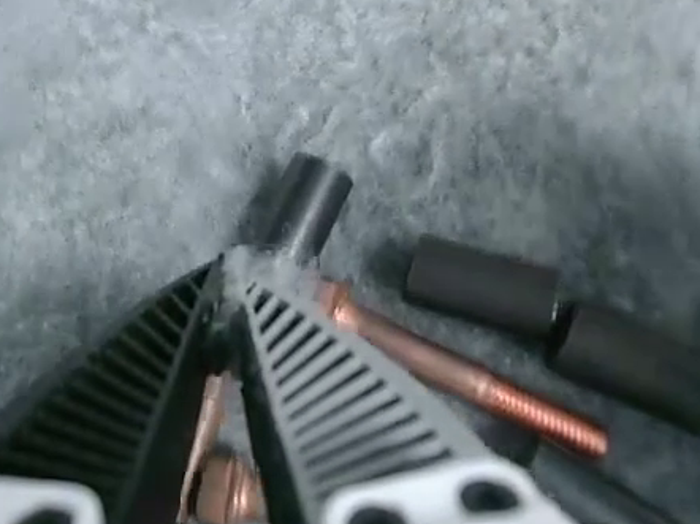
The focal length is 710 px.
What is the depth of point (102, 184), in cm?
20.6
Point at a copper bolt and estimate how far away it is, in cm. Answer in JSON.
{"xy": [230, 493], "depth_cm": 15.9}
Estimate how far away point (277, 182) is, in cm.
19.8
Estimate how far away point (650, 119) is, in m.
0.191
